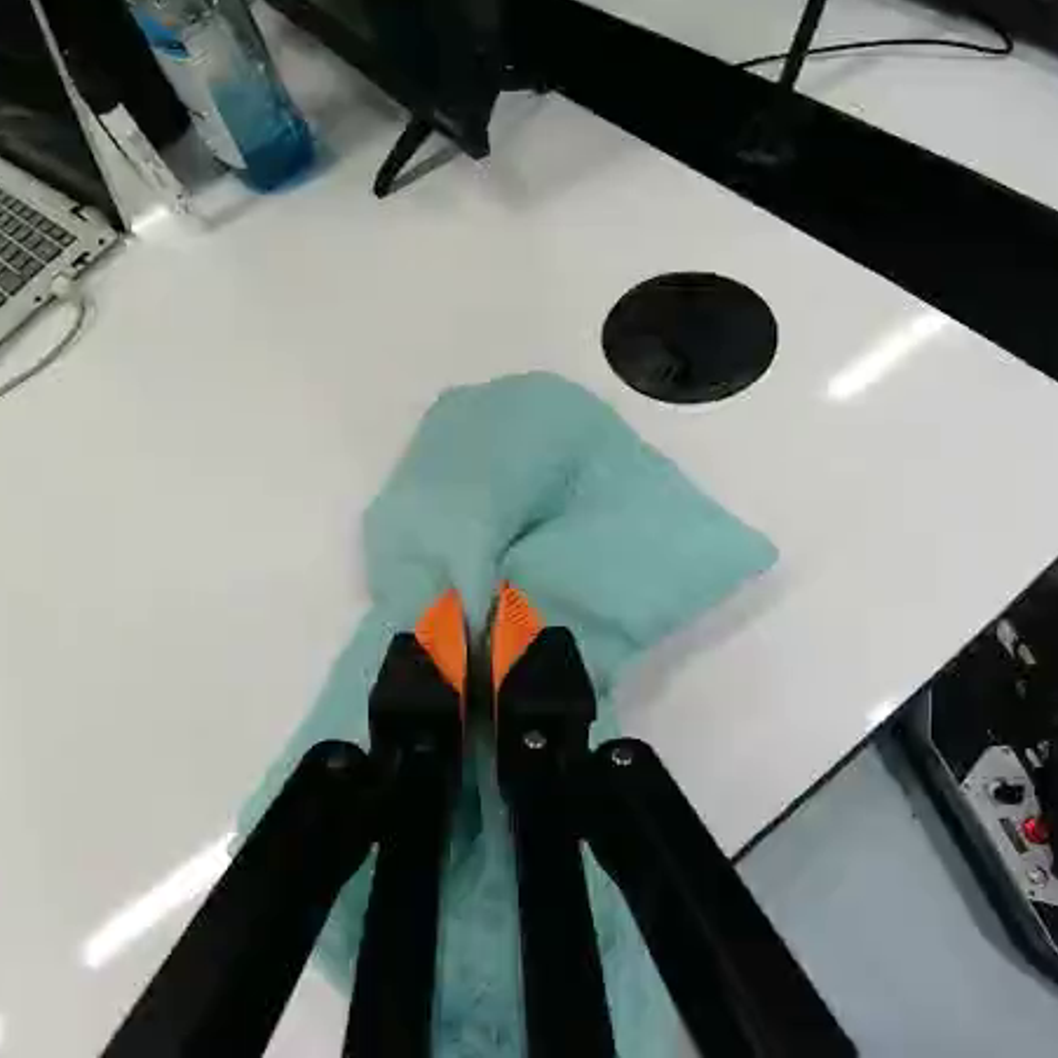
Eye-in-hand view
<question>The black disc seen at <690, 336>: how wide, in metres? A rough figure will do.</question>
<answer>Probably around 0.09 metres.</answer>
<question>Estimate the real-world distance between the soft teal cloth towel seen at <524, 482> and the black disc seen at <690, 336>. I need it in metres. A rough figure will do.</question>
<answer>Around 0.15 metres, point to point.</answer>
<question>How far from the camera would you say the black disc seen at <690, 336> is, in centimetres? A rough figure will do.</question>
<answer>30 centimetres.</answer>
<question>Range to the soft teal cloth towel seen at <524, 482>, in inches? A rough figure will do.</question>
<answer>That's 9 inches.</answer>
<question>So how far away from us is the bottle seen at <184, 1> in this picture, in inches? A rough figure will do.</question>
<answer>It's about 13 inches away.</answer>
